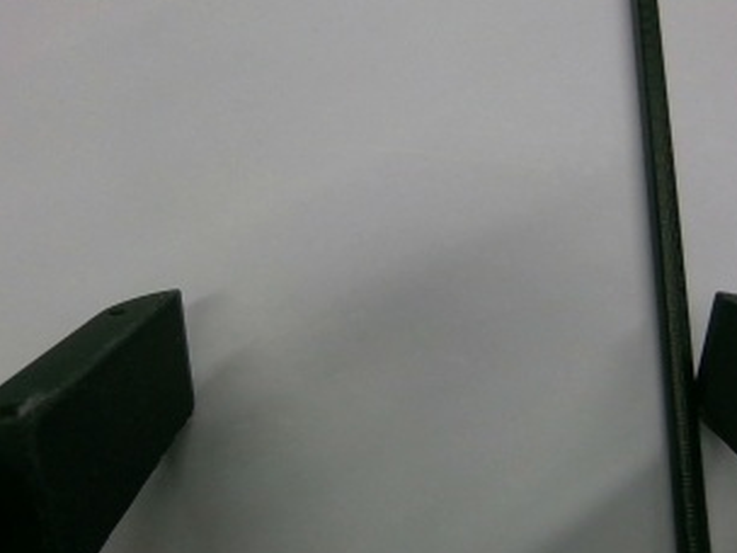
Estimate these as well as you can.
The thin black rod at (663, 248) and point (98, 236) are 122 mm apart.
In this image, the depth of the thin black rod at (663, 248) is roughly 108 mm.
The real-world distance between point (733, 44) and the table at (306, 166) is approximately 115 mm.
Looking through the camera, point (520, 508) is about 91 mm away.
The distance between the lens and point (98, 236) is 119 mm.
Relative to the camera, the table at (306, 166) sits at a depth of 123 mm.
